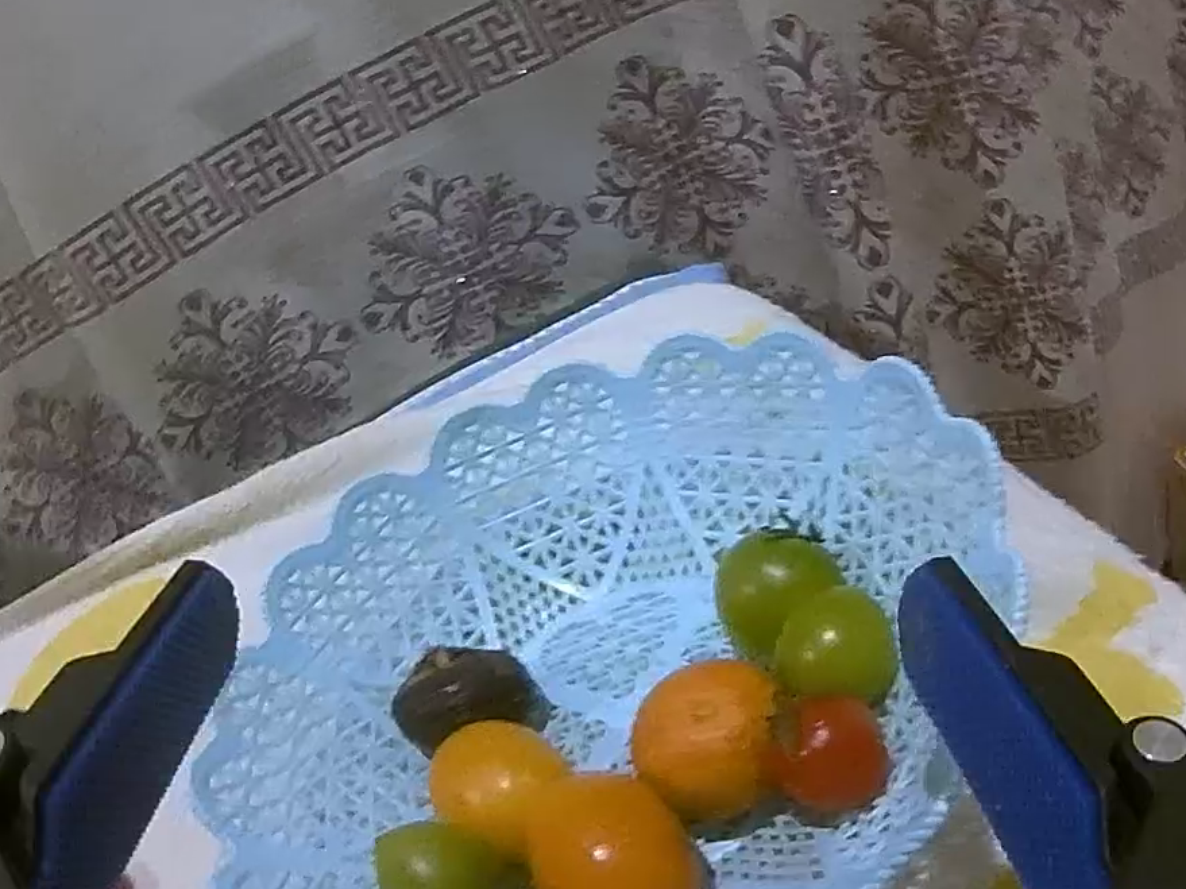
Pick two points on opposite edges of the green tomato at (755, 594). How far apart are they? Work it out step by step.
Real span ≈ 3.0 cm
Opposite edges: (726, 626), (809, 538)
Span in the image = sqrt((809 - 726)^2 + (626 - 538)^2) = 121 px
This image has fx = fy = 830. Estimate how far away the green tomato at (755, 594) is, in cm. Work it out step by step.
Depth = focal length * real span / span in the image = 830 * 3.0 / 121 = 20.6 cm
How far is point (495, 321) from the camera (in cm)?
53.2
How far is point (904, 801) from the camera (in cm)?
12.9
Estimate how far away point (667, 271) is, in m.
0.535
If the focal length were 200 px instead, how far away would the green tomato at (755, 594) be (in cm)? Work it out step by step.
Depth = focal length * real span / span in the image = 200 * 3.0 / 121 = 5.0 cm
